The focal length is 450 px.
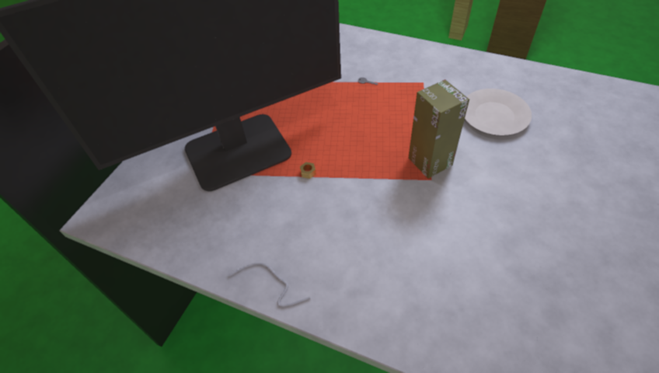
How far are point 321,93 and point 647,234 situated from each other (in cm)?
77.8

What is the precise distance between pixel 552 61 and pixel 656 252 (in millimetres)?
1897

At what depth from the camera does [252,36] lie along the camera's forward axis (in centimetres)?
85.1

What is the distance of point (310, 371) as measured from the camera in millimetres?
1512

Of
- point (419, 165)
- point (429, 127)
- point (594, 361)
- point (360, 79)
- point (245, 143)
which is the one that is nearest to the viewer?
point (594, 361)

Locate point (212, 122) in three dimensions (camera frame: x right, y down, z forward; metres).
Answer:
(-0.248, -0.136, 0.950)

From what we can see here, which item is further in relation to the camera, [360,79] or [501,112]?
[360,79]

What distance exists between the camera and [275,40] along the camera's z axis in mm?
882

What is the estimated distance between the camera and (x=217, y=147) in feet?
3.45

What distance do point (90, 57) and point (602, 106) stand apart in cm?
111.2

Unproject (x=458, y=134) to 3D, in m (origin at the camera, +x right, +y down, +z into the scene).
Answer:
(0.262, -0.105, 0.910)

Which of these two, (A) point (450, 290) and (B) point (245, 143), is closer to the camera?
(A) point (450, 290)

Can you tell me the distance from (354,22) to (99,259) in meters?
2.14

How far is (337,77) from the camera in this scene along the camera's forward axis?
1029mm

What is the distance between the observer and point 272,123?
3.573 ft

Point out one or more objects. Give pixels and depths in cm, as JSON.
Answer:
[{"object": "nut", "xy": [308, 173], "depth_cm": 97.8}, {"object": "box", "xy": [437, 127], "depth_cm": 85.3}, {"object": "monitor", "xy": [176, 74], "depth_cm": 83.2}]

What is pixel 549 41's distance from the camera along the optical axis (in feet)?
8.37

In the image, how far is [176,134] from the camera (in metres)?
0.93
